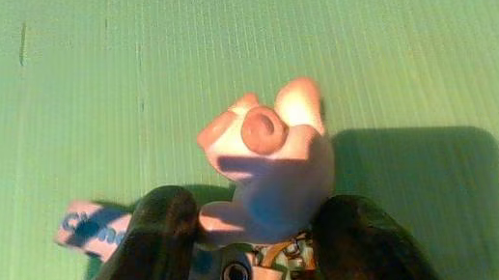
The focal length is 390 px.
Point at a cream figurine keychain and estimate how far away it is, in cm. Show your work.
Pixel: (273, 151)
Edge pixels: (260, 105), (269, 244)
Size in pixels = sqrt((269 - 260)^2 + (244 - 105)^2) = 139 px
Real size ≈ 3.6 cm
Depth = focal length * real size / size in pixels = 390 * 3.6 / 139 = 10.1 cm
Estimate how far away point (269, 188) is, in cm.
9.8
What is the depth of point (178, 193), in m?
0.103
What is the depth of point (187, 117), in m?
0.126
